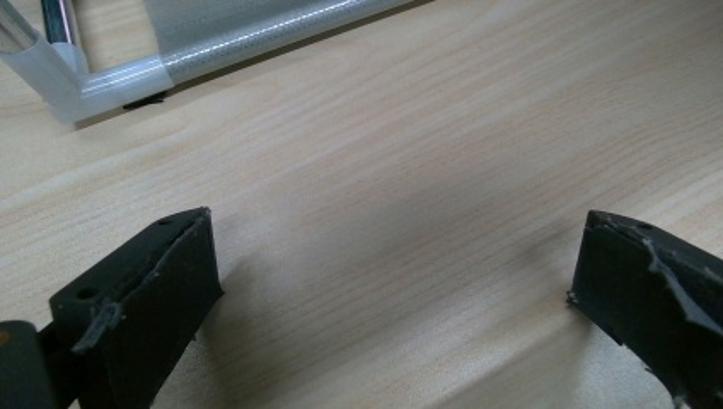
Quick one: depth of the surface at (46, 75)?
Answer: 104 millimetres
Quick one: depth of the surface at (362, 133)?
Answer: 121 millimetres
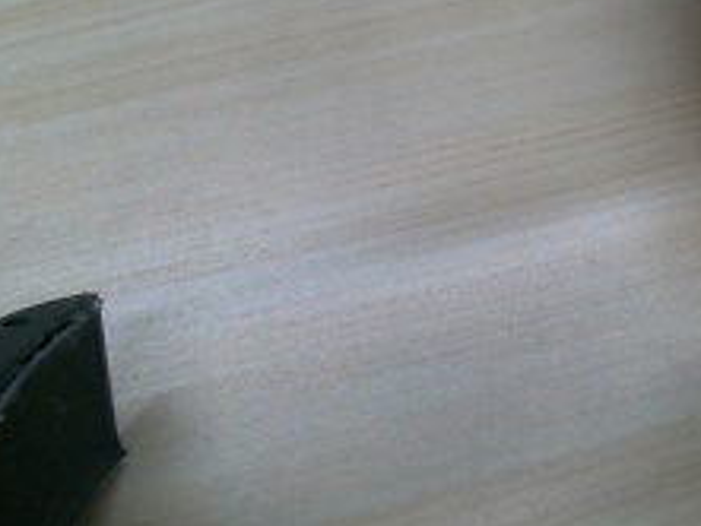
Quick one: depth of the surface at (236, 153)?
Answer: 124 millimetres
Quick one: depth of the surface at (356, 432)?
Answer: 99 millimetres
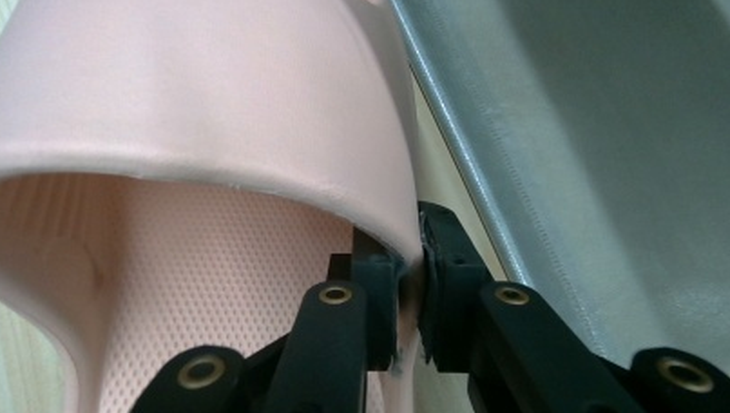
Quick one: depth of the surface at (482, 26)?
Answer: 211 millimetres
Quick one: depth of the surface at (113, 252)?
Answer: 152 millimetres
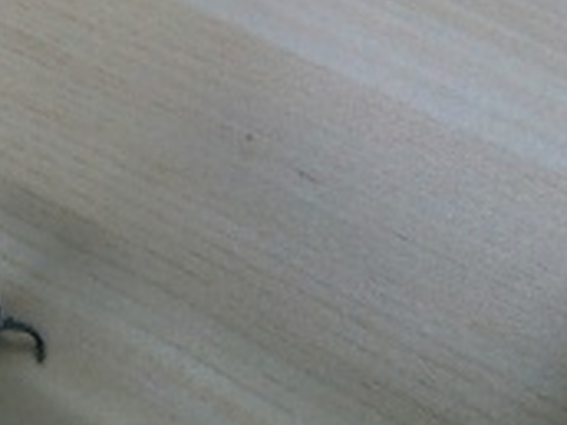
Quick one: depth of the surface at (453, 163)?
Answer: 111 millimetres
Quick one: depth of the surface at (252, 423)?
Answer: 97 millimetres
